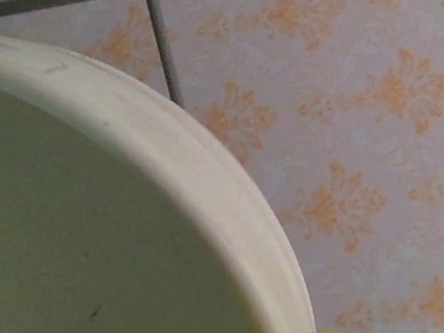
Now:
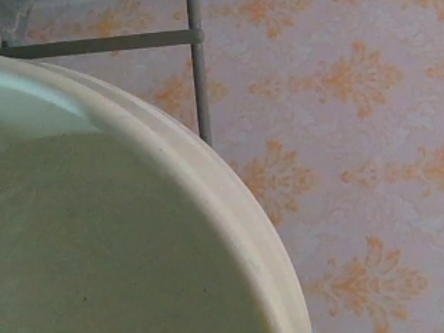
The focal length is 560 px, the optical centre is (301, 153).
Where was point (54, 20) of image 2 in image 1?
out of view
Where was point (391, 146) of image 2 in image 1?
[342, 76]
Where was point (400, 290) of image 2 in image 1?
[364, 209]
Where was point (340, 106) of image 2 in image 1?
[289, 41]
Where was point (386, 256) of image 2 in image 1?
[348, 180]
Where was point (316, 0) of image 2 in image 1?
out of view
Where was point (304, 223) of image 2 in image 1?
[271, 159]
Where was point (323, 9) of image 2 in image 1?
out of view
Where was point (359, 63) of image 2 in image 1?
out of view
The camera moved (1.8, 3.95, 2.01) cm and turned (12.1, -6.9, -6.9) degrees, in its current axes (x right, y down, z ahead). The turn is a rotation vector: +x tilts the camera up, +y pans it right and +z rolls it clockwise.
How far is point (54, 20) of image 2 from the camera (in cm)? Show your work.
In image 1: out of view, so can't triangulate
Depth by eye ~ 45.1 cm
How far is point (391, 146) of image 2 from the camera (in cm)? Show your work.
In image 1: (342, 76)
Lens distortion: small
Corrected for the turn = (342, 76) rotated by (-12.1, 6.9, 6.9) degrees = (412, 204)
Disparity in y = 204 - 146 = 58 px
Pixels from centre = 204 - 153 = 51 px
Depth = (focal length * move down - pixels from centre * move ahead) / disparity = (560 * 3.95 - 51 * 2.01) / 58 = (2212 - 102.51) / 58 = 2109.49 / 58 = 36.4 cm
